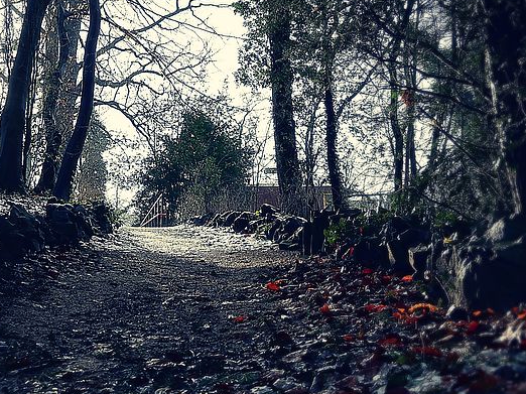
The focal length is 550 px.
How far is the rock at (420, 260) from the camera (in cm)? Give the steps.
Edges: (419, 245), (419, 276)
Actual span ≈ 25.1 cm
Span in pixels = 276 - 245 = 31 px
Depth = focal length * actual span / span in pixels = 550 * 25.1 / 31 = 445.3 cm
